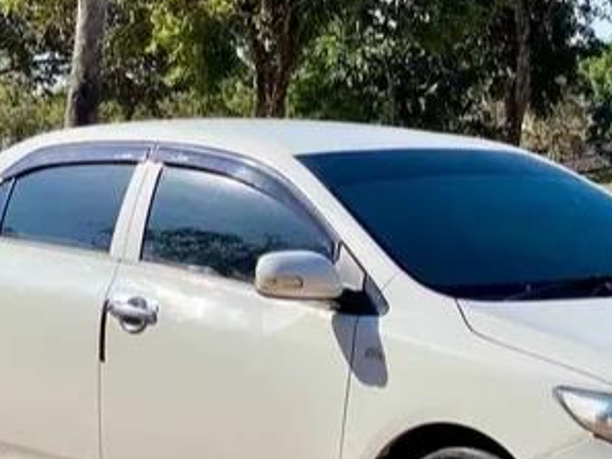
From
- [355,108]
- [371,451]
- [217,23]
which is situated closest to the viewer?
[371,451]

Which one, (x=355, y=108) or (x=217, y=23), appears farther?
(x=355, y=108)

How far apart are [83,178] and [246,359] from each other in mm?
1218

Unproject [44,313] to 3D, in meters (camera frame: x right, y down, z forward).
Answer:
(-0.87, 0.28, 6.12)

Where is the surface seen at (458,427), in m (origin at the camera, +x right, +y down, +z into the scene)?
(0.42, 0.54, 4.98)

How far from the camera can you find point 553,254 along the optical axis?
5627 millimetres

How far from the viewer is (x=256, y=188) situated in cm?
580

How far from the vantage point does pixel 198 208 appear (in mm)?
5925

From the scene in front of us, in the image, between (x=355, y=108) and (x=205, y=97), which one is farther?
(x=355, y=108)

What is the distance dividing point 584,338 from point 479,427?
0.37m

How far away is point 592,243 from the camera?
5784mm

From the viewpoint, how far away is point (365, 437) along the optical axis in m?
5.16

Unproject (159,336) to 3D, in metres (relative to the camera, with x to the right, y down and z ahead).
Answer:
(-0.46, 0.33, 5.74)

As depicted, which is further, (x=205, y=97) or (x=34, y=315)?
(x=205, y=97)

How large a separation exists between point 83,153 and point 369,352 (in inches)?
66.8

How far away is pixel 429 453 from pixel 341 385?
0.35m

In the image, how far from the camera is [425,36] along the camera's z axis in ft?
90.9

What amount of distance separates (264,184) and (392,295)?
0.74m

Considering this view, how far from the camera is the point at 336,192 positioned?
5639mm

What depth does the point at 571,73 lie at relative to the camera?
136 feet

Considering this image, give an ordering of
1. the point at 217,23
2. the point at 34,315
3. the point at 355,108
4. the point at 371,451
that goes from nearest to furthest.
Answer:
the point at 371,451
the point at 34,315
the point at 217,23
the point at 355,108

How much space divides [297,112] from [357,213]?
122 feet

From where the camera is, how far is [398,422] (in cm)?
508
